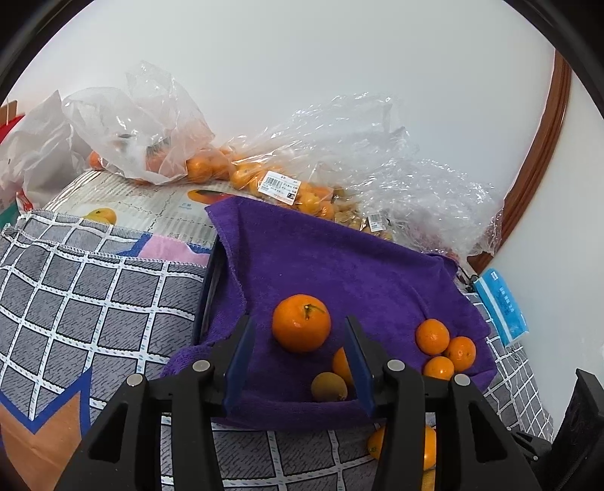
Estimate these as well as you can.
What's the distance to the orange at pixel [301, 323] from the camera position? No need to be exact.
=> Depth: 15 centimeters.
Estimate the orange at pixel [301, 323]'s real width, not how big it looks in the image. No need to be exact.
=> That'd be about 4 centimeters.
How far away does the purple towel at pixel [332, 264] sit from the point where this was shot? No need to be exact.
=> The purple towel at pixel [332, 264] sits about 27 centimeters away.
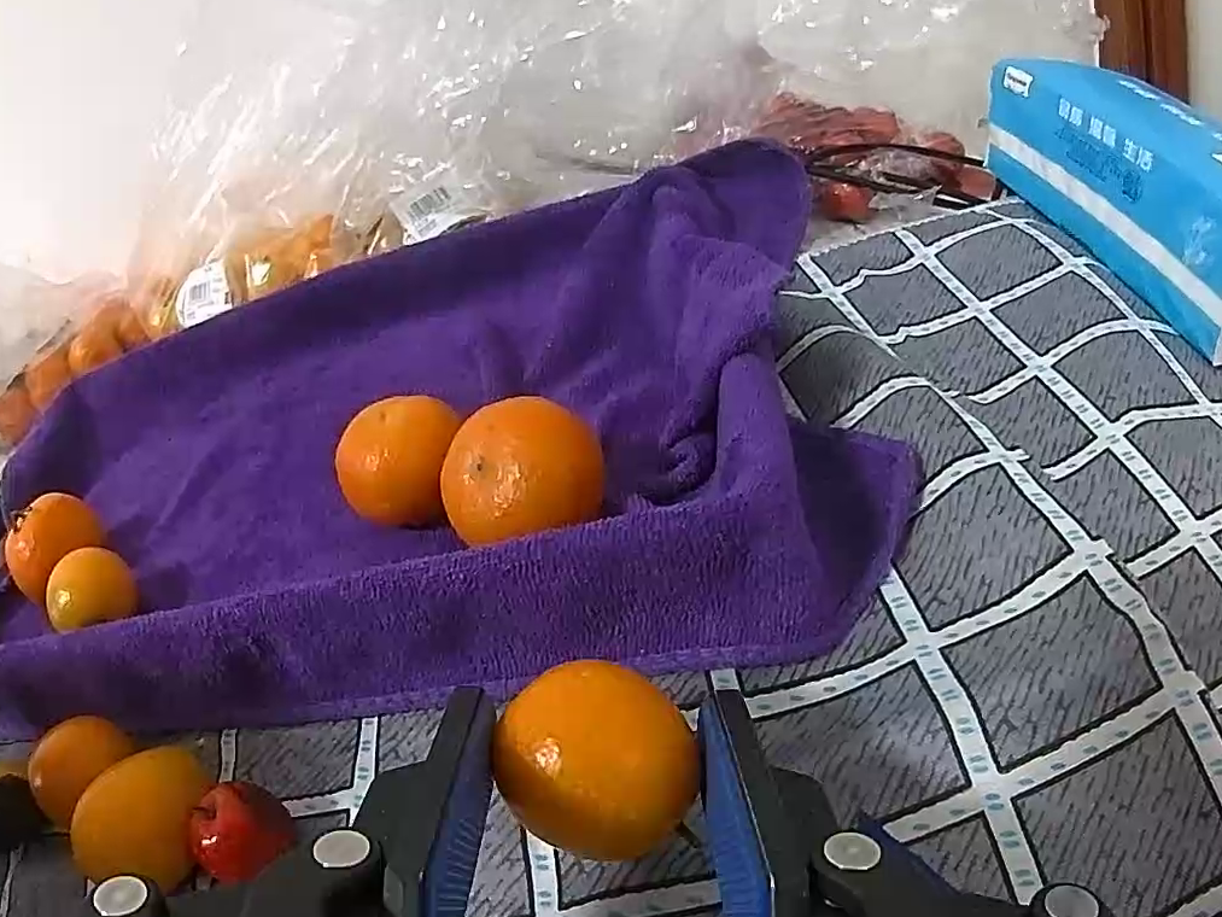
What's the distance to the larger orange at pixel [596, 759] from the camera position? No need to be exact.
=> Depth: 10 centimeters.
Estimate the larger orange at pixel [596, 759]'s real width, not how big it looks in the image. No need to be exact.
=> That'd be about 3 centimeters.
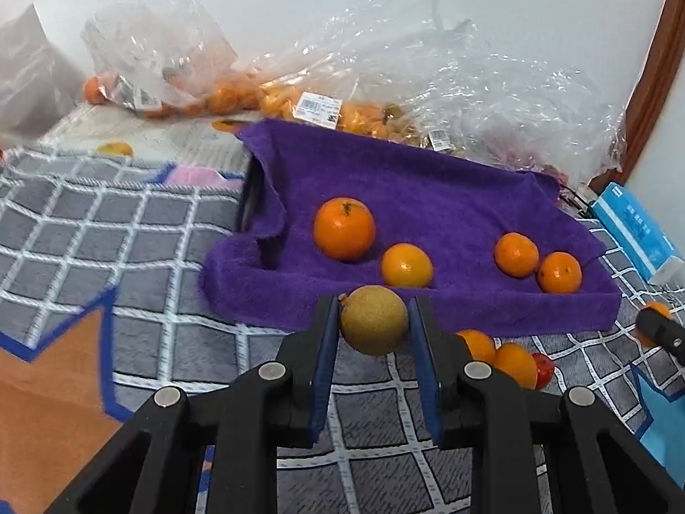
What's the distance to the purple-towel-lined tray at pixel [435, 185] from the camera position? No need to be exact.
=> Depth: 38 centimeters.
Estimate the big orange at pixel [344, 228]'s real width, not how big it looks in the image. No need to be exact.
=> That'd be about 4 centimeters.
